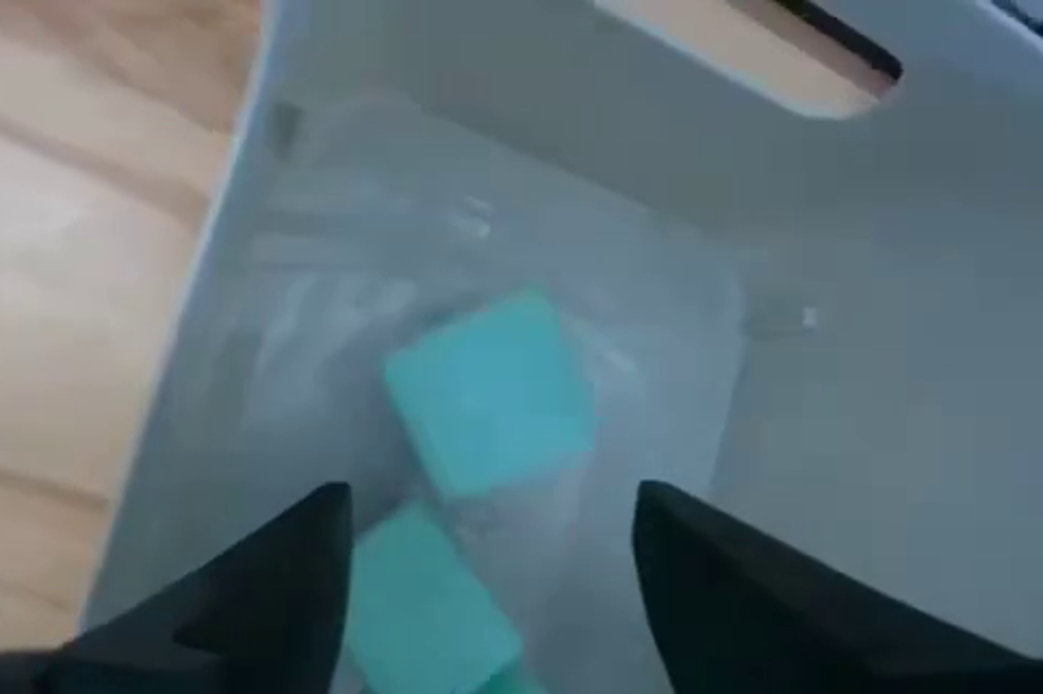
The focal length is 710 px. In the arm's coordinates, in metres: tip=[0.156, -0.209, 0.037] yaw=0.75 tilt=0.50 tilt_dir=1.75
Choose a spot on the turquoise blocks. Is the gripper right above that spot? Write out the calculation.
Turquoise blocks: pixel (480, 402)
Spot straight below the gripper: (409, 488)
Gap right in the picture ≈ 0.007 m
Gap up in the picture ≈ 0.019 m
Picture right, in the arm's axes = (cos(yaw), sin(yaw)) = (cos(0.75), sin(0.75)) = (0.732, 0.682)
Picture up, in the arm's axes = (-sin(yaw), cos(yaw)) = (-0.682, 0.732)
Move = gap right * picture right + gap up * picture up = 0.007 * (0.732, 0.682) + 0.019 * (-0.682, 0.732) = (-0.008, 0.019) m
Goal = tip + move = (0.156, -0.209) + (-0.008, 0.019) = (0.148, -0.190) m
Length of the move = sqrt((-0.008)^2 + 0.019^2) = 0.021 m
Lined up (within 0.02 m)? 0.021 >= 0.02, so no
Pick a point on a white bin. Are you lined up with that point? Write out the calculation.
White bin: pixel (909, 350)
Spot straight below the gripper: (409, 488)
Gap right in the picture ≈ 0.104 m
Gap up in the picture ≈ 0.032 m
Picture right, in the arm's axes = (cos(yaw), sin(yaw)) = (cos(0.75), sin(0.75)) = (0.732, 0.682)
Picture up, in the arm's axes = (-sin(yaw), cos(yaw)) = (-0.682, 0.732)
Move = gap right * picture right + gap up * picture up = 0.104 * (0.732, 0.682) + 0.032 * (-0.682, 0.732) = (0.054, 0.094) m
Goal = tip + move = (0.156, -0.209) + (0.054, 0.094) = (0.210, -0.115) m
Length of the move = sqrt(0.054^2 + 0.094^2) = 0.108 m
Lined up (within 0.02 m)? 0.108 >= 0.02, so no
